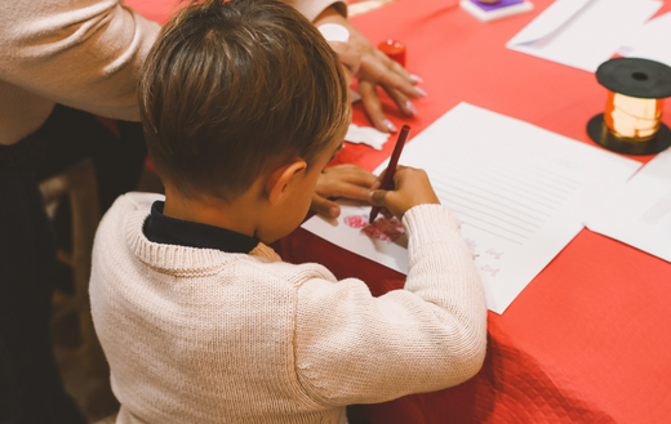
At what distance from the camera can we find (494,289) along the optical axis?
25.8 inches

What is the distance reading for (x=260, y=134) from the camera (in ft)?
1.90

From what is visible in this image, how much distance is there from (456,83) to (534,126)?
7.3 inches

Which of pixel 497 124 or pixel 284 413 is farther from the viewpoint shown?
pixel 497 124

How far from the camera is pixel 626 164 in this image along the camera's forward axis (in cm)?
81

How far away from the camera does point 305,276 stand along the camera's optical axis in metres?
0.59

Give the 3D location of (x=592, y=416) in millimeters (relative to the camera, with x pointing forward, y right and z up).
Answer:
(541, 243, -194)

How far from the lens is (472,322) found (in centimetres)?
59

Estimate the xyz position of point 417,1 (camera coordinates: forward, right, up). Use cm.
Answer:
(128, 18, 46)

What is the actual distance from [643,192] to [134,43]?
0.68 metres

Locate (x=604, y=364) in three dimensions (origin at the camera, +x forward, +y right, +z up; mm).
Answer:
(573, 269, -152)

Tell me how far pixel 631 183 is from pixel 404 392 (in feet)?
1.43

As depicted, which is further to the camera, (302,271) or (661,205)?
(661,205)

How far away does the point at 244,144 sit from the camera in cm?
58

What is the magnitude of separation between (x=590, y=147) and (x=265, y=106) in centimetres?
52

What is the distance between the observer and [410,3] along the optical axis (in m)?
1.28

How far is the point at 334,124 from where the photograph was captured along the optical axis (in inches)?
25.3

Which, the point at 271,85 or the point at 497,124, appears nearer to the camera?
the point at 271,85

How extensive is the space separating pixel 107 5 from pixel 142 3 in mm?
667

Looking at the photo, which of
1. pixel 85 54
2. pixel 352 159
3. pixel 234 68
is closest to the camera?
pixel 234 68

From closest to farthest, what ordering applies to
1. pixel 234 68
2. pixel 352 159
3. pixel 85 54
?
pixel 234 68
pixel 85 54
pixel 352 159

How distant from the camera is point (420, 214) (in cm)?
70

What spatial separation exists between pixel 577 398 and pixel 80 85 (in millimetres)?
651
